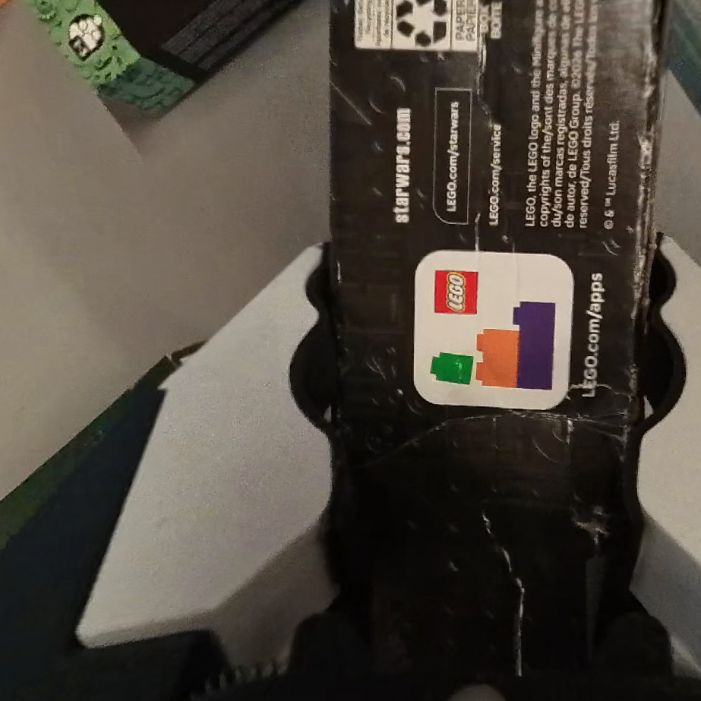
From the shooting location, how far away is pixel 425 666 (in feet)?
0.41

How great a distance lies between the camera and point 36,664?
70 millimetres

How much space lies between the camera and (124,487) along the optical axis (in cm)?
8.6

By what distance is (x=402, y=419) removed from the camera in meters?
0.12

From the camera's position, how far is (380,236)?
11.3 centimetres

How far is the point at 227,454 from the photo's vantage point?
0.09 metres

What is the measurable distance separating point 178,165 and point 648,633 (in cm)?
40.1

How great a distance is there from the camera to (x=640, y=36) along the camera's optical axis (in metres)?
0.09

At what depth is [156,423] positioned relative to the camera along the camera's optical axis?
0.10 meters

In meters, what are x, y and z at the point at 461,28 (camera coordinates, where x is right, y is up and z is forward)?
(0.020, 0.056, 0.100)

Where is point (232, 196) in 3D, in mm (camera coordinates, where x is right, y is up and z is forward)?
(-66, 98, 401)

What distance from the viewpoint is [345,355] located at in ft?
0.39

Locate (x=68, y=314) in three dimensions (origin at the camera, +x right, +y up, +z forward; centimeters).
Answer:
(-17.1, 2.7, 45.1)
